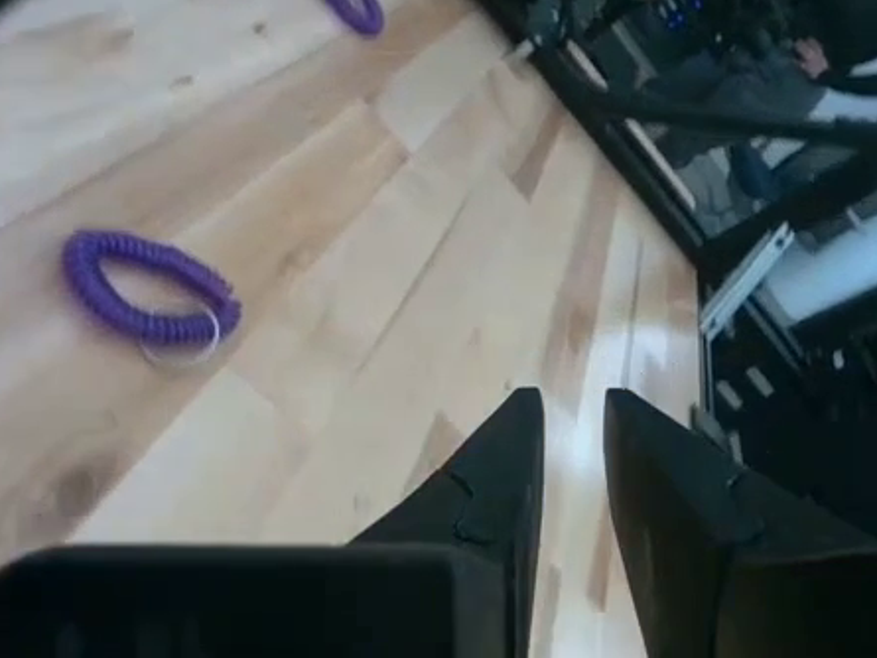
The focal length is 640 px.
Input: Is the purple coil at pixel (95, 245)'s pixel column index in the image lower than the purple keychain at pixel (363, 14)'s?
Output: yes
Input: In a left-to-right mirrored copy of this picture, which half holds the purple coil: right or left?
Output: right
